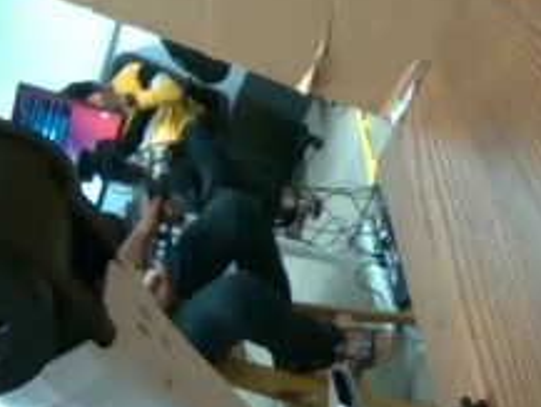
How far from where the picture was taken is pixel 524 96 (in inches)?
25.26

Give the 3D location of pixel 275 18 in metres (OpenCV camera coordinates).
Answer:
(0.008, -0.182, 0.827)

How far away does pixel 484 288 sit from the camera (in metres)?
0.613

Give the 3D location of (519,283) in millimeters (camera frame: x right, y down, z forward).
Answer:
(182, 58, 570)

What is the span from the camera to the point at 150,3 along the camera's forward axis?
0.819 m

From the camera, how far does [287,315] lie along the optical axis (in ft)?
6.203

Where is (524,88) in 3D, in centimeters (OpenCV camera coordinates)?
(20.7, -9.3, 64.5)

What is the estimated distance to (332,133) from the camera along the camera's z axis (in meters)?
3.505

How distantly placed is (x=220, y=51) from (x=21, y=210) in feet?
1.933

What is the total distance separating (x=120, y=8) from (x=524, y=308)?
0.492m

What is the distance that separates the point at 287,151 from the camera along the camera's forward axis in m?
3.450

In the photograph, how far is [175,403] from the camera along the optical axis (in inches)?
12.63

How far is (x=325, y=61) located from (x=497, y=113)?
23.0 cm

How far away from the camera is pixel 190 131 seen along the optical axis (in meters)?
3.444

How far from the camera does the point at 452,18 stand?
825 millimetres

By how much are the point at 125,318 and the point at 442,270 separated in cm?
43.3
